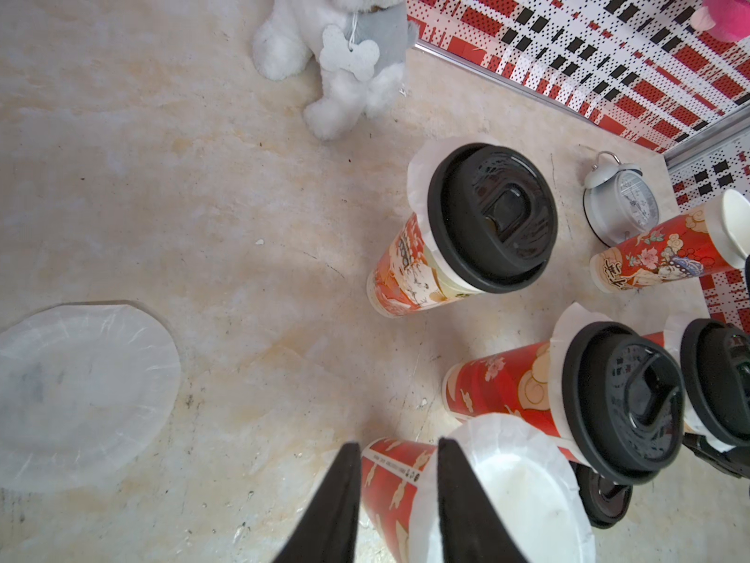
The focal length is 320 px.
> Along the direction of approach, how far does the paper sheet at pixel [67, 391] lie ahead of the tips, in inches? No need to be exact.
4
> Horizontal alignment with the paper sheet at pixel [67, 391] requires moving which way, left or right?
left
